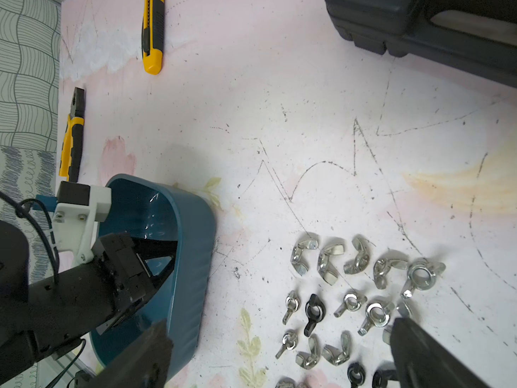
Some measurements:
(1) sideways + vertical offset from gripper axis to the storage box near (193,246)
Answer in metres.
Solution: left 0.097 and down 0.076
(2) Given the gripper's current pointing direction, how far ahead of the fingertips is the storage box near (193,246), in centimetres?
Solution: 15.0
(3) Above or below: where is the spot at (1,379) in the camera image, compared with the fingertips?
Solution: below
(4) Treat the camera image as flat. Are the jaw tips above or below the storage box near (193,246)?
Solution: below
